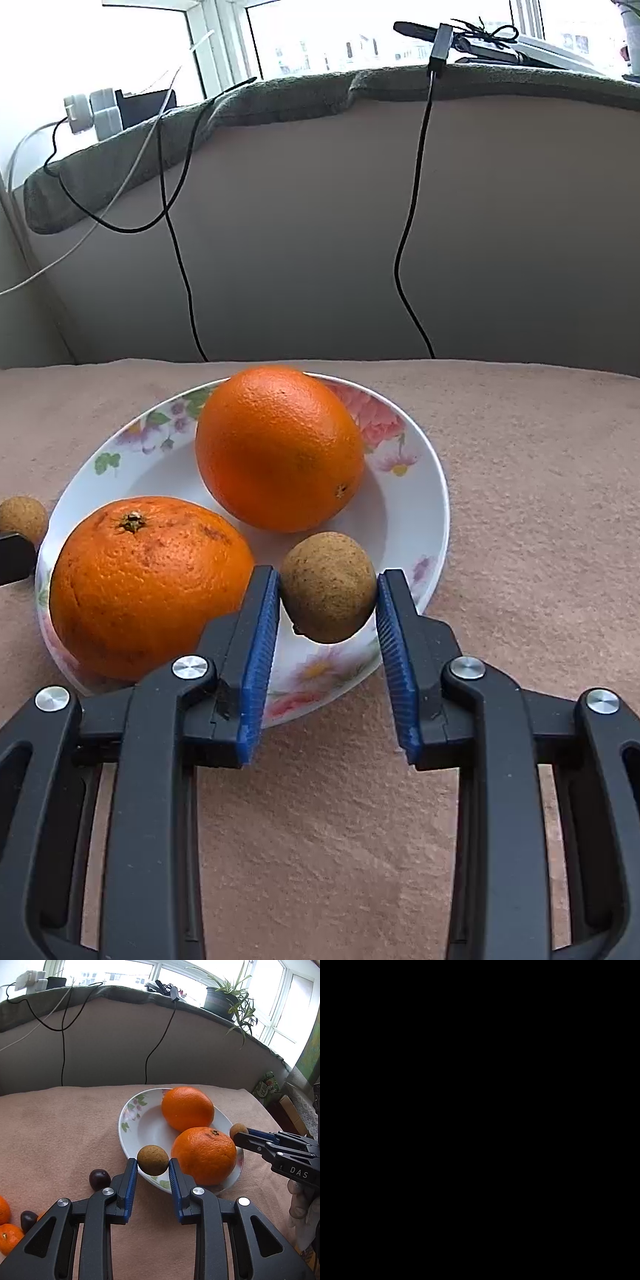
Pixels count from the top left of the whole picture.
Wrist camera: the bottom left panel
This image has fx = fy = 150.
[request] Estimate how far from the lens the plate at (131, 1127) is. I need it in centimeters. Digits only.
[reply] 18.4
[request] Nearer to camera: the dark plum at (100, 1179), or the pink-covered tabletop at (45, 1132)?
[reply] dark plum
[request] For this image, determine the depth of the small brown fruit at (153, 1160). I need it in centimeters. Digits only.
[reply] 11.0
[request] Determine the distance from the pink-covered tabletop at (45, 1132) to the surface at (157, 1133). I need it in centimeters. Digits only.
[reply] 15.9
